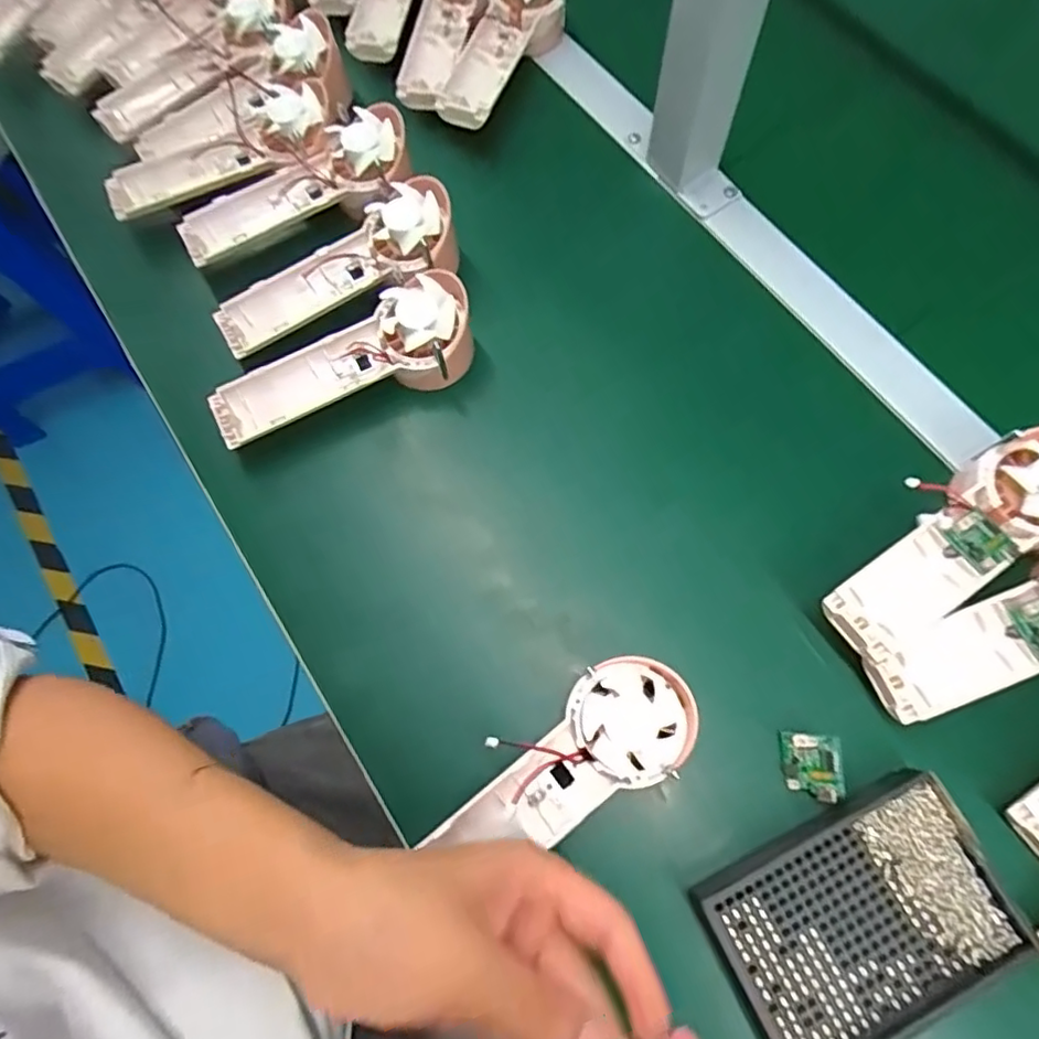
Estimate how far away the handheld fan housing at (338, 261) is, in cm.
43.3
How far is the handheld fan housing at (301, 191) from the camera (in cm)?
44.8
